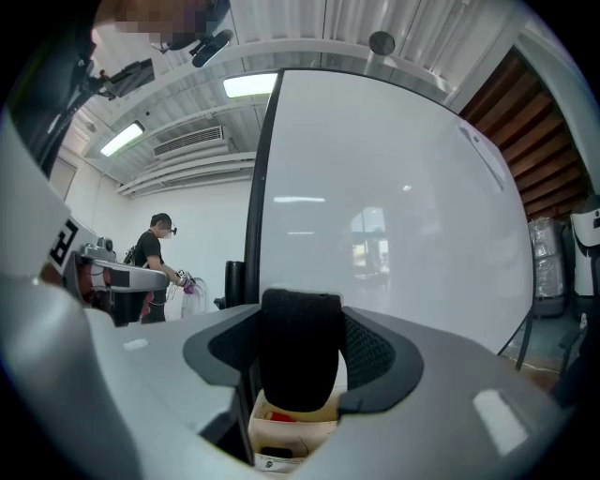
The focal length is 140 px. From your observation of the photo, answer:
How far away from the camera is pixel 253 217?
6.91 inches

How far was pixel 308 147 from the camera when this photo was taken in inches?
7.97

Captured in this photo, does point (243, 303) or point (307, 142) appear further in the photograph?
point (307, 142)

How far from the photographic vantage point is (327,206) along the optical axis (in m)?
0.183

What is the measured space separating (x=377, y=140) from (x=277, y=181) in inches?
8.05

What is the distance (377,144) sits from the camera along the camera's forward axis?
0.211 meters

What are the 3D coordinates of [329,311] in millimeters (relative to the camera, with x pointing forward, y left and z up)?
(86, -18, -48)

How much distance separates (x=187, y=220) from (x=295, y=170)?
2744mm

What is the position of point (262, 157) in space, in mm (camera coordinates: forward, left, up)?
(196, 61, 125)

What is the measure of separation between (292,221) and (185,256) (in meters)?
2.587

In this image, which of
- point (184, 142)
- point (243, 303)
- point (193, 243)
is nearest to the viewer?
point (243, 303)

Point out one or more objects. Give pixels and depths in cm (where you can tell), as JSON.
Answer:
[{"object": "whiteboard", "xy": [394, 216], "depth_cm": 18.4}, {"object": "black eraser", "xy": [300, 352], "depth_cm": 8.1}, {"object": "cardboard box", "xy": [280, 431]}]

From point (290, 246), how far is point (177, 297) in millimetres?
2219

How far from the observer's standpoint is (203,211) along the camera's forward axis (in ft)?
6.950

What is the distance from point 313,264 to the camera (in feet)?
0.547

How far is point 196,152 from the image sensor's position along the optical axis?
5.335 feet

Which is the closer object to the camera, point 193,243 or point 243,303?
point 243,303

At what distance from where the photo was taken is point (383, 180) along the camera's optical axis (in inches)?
7.69
